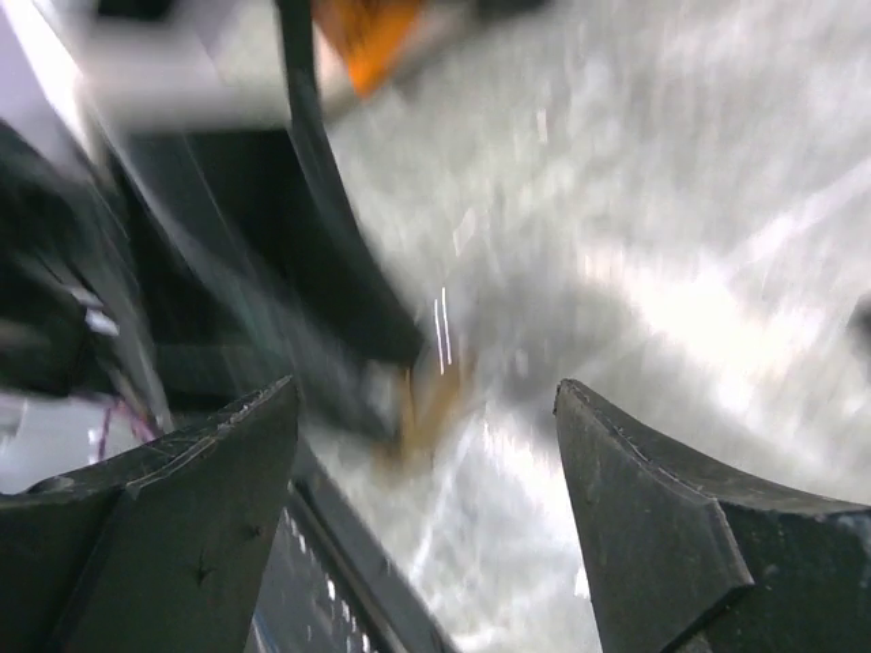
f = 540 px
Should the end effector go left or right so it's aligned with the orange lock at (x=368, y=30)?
Left
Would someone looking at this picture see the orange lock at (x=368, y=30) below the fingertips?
No
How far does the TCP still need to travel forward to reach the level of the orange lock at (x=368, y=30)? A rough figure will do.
12 inches
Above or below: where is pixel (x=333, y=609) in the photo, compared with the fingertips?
Below
